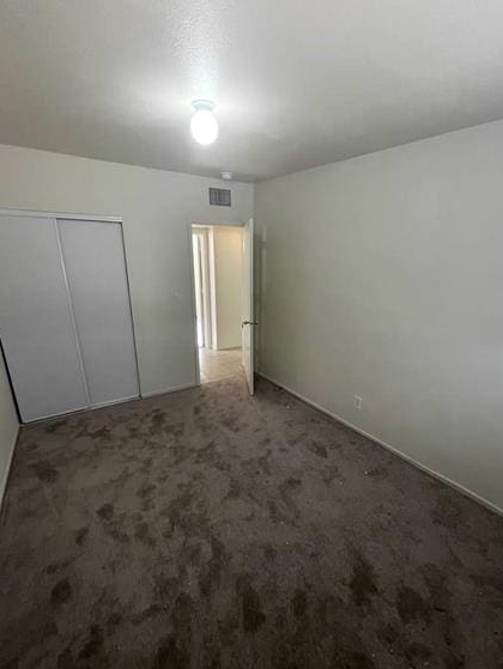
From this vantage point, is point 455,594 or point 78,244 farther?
point 78,244

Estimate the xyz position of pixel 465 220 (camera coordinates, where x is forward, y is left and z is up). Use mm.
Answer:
(1961, -1370, 726)

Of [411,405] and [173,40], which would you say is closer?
[173,40]

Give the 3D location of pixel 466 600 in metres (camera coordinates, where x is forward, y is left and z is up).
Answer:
(1.51, -1.09, -1.35)

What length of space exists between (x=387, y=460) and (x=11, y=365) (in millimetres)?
3506

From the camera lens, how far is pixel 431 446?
2.34 metres

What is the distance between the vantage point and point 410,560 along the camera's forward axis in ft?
5.58

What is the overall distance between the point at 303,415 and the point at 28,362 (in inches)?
110

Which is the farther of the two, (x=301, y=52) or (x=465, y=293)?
(x=465, y=293)

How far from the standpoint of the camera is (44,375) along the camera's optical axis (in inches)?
118

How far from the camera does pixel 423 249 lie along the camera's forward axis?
86.5 inches

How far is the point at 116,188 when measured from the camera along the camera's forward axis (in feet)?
9.72

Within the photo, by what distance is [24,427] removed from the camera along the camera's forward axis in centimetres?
295

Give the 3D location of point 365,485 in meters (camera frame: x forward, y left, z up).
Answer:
(2.26, -0.86, -1.14)

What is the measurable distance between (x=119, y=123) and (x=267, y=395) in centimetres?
291

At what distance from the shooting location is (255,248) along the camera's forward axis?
3915mm

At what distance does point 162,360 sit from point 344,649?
2.97m

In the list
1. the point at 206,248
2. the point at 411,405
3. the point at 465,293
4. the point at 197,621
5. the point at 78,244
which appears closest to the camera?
the point at 197,621

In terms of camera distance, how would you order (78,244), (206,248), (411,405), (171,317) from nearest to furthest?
1. (411,405)
2. (78,244)
3. (171,317)
4. (206,248)

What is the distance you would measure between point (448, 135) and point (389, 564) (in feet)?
8.68

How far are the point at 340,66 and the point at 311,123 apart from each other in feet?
2.08

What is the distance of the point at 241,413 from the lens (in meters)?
3.26

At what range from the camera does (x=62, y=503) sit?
2.08 metres
